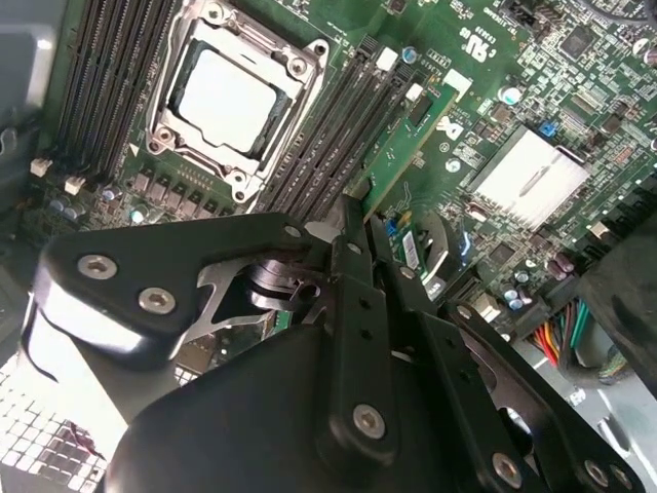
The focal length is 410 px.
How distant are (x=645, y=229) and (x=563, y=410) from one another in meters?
0.156

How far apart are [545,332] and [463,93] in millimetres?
148

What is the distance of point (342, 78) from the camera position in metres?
0.206

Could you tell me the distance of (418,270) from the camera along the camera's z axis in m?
0.186

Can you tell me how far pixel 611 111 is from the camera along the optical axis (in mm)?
204

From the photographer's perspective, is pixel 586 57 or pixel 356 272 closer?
pixel 356 272

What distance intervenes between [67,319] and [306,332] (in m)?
0.045

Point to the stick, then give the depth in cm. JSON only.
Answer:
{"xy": [406, 154], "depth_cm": 15.6}

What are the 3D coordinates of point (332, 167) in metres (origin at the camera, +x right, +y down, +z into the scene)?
(0.003, -0.042, 0.229)

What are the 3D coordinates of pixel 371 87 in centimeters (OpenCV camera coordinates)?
(2.2, -7.9, 20.6)

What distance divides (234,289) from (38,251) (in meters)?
0.240

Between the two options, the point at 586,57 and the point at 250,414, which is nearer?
the point at 250,414

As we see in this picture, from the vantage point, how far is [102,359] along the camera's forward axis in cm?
7.1

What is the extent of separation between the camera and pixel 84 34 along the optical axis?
205 millimetres

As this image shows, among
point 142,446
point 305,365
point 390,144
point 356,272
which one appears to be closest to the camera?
point 142,446

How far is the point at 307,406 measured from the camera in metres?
0.071

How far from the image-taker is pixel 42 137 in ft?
0.774

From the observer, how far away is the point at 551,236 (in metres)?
0.241
